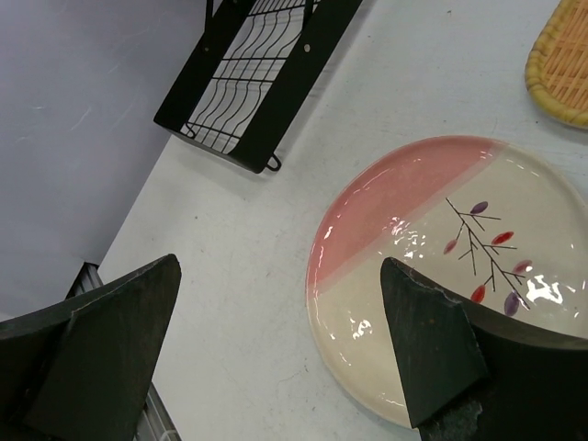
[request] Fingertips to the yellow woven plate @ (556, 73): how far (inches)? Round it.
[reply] 10
